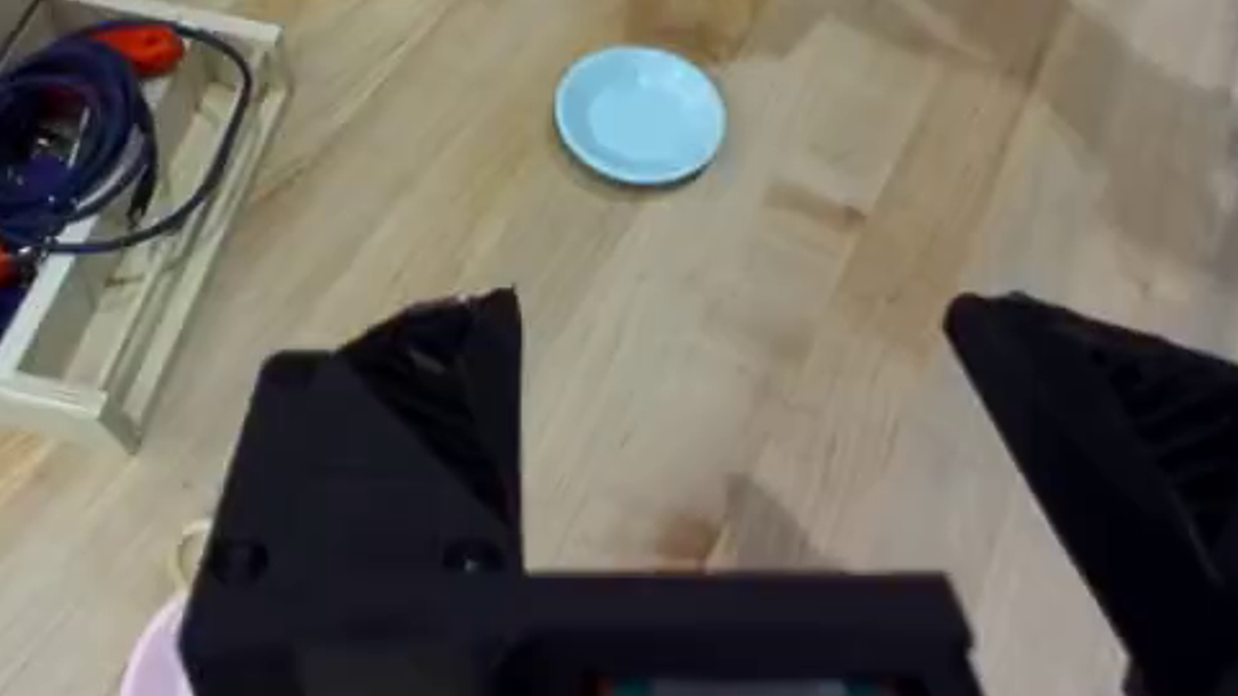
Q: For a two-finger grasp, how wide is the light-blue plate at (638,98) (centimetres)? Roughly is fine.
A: My estimate is 8 cm.
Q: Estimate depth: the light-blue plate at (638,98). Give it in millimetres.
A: I'd say 448 mm.
